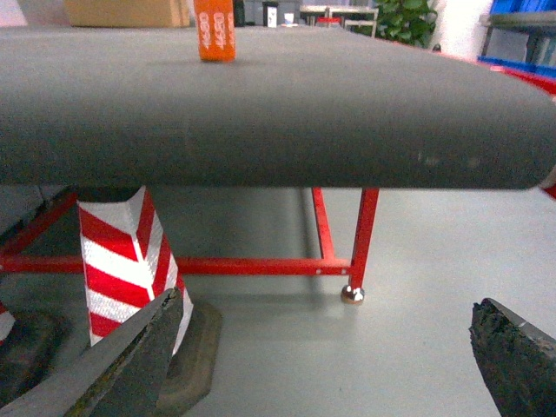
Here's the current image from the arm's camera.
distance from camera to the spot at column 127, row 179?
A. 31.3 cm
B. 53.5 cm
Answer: A
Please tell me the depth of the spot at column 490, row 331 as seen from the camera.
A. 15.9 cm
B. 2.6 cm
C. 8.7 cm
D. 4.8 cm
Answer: C
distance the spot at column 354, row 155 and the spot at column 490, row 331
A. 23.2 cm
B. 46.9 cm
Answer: A
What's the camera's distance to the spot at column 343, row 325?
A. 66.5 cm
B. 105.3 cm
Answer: B
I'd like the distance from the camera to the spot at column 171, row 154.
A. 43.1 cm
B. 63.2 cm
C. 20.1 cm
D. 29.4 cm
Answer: D
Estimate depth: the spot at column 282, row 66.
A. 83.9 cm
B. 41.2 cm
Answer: B
